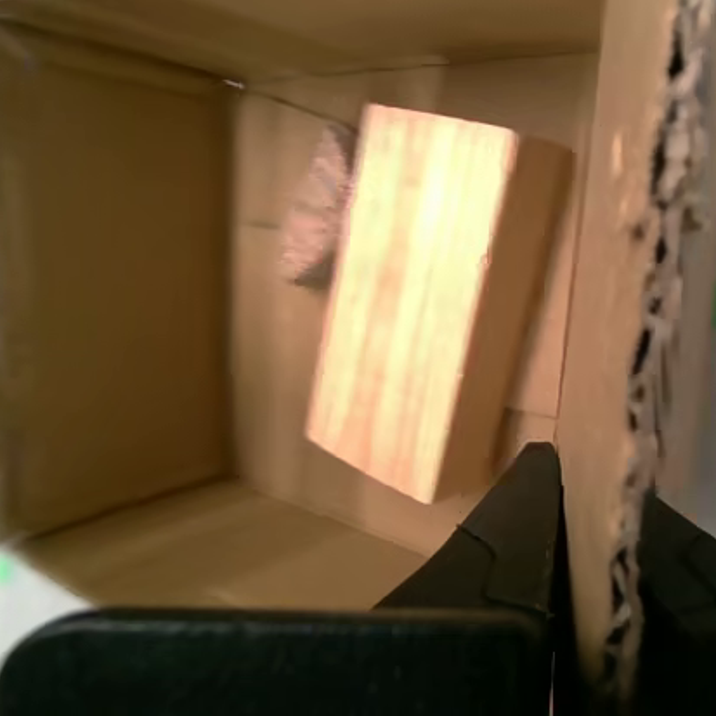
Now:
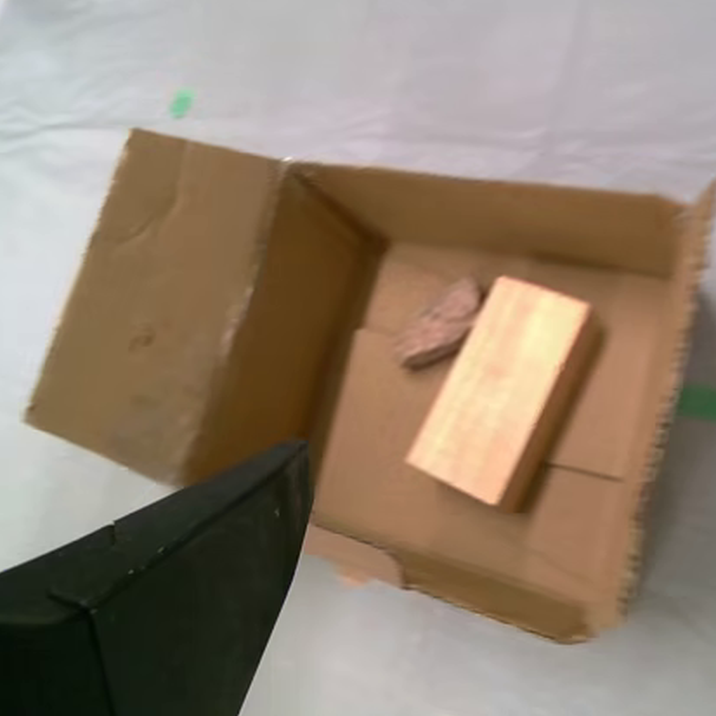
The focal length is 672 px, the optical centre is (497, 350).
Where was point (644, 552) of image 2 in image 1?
hidden
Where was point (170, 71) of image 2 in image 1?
out of view
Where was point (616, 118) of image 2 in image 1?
out of view
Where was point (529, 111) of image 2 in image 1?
out of view
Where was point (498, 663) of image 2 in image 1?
hidden
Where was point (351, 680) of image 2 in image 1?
hidden
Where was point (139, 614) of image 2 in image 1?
on the gripper
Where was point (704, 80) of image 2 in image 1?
out of view
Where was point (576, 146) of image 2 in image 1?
out of view
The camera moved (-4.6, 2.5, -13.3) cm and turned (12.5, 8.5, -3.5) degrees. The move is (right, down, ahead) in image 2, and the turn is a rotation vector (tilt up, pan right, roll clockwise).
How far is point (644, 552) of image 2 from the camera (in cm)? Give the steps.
Match in image 1: hidden, so can't triangulate
Estimated depth ≈ 37.1 cm
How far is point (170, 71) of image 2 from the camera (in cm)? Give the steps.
Match in image 1: out of view, so can't triangulate
Estimated depth ≈ 60.8 cm
